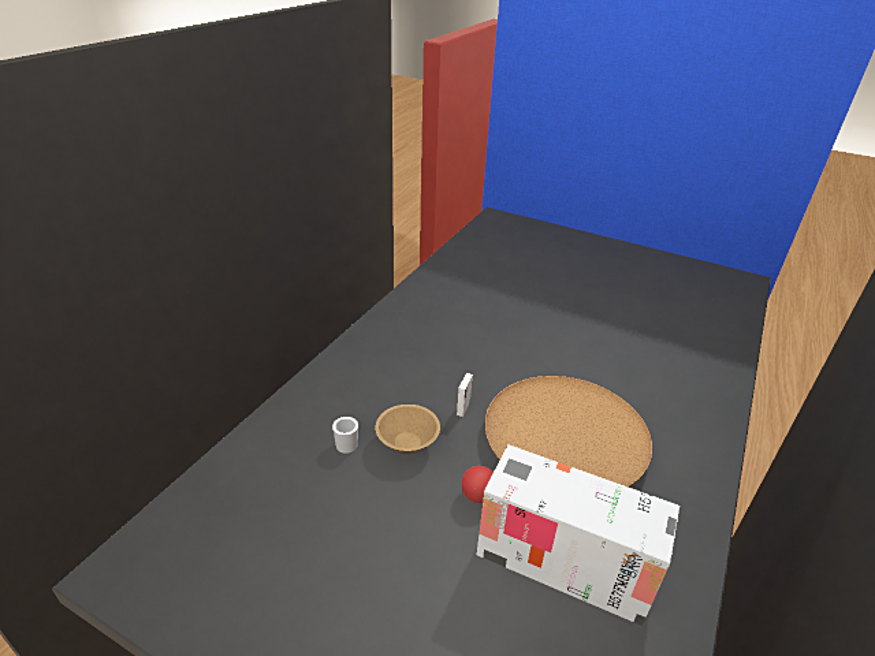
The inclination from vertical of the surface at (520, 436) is 90°.
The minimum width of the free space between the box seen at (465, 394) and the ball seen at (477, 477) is 11.2 cm.
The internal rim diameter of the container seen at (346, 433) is 2.5 cm.
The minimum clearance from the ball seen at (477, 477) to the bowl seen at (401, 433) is 5.8 cm.
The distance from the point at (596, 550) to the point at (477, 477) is 16.5 cm.
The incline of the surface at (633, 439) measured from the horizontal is 26°.
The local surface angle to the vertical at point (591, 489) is 90°.
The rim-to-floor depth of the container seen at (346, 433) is 3.2 cm.
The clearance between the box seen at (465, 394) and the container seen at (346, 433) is 13.9 cm.
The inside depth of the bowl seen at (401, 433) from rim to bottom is 2.7 cm.
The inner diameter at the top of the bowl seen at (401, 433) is 7.3 cm.
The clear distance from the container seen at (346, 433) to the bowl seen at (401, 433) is 2.2 cm.
